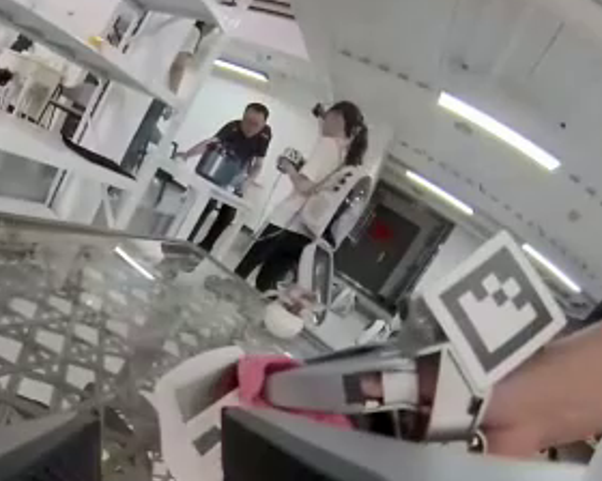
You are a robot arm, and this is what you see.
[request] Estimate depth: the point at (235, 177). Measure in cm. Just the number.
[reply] 221.6
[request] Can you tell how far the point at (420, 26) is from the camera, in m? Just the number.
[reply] 2.841
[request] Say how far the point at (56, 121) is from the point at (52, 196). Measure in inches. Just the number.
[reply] 82.6
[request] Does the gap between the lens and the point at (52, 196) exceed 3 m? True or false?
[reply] False
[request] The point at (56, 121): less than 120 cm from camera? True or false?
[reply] False
